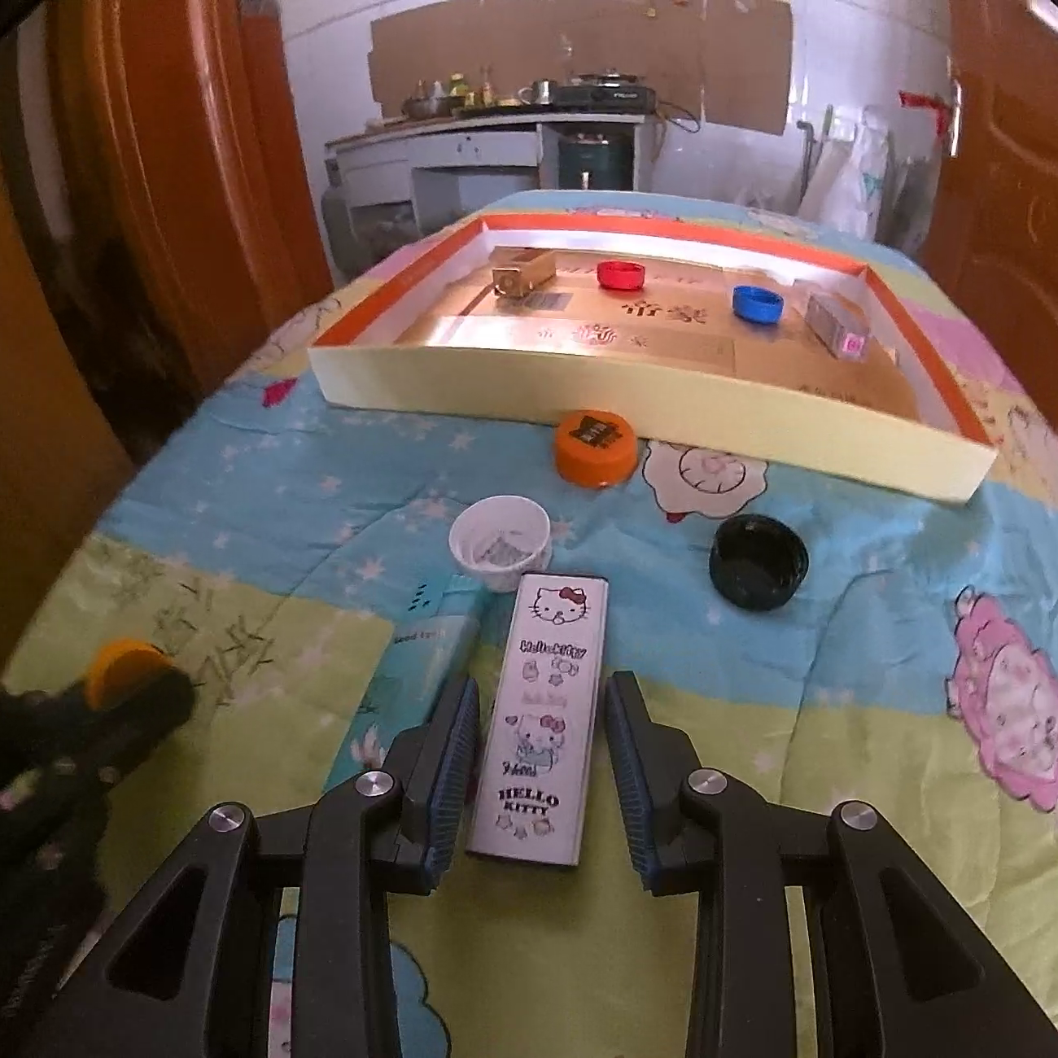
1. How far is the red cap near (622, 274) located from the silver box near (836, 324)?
Approximately 129 mm.
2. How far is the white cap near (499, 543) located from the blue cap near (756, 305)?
Approximately 207 mm.
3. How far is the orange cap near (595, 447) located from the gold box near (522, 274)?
Approximately 159 mm.
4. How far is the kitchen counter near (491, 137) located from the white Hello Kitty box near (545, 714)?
Approximately 1857 mm.
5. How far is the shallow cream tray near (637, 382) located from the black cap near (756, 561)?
Approximately 77 mm.
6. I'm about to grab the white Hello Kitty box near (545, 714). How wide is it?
Approximately 24 mm.
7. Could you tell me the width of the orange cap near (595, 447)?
Approximately 30 mm.
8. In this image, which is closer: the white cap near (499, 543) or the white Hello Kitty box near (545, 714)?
The white Hello Kitty box.
